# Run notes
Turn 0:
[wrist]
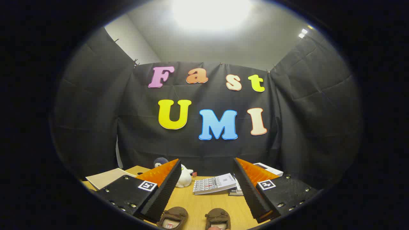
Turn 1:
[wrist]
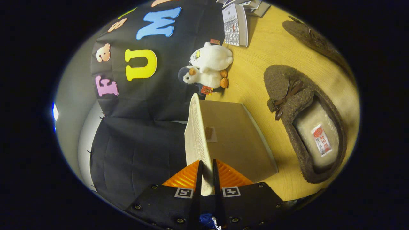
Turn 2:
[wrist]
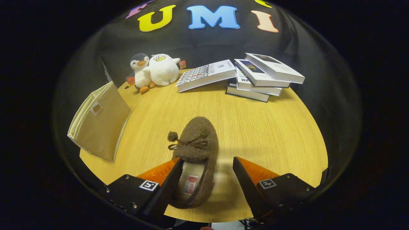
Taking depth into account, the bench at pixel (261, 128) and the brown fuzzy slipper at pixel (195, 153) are 21 cm apart.
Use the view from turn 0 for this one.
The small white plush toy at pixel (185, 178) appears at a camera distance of 53 cm.
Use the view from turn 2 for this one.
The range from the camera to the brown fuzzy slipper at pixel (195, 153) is 16 cm.
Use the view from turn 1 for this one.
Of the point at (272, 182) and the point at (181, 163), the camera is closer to the point at (272, 182).
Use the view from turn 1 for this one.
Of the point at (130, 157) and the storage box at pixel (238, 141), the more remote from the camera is the point at (130, 157).
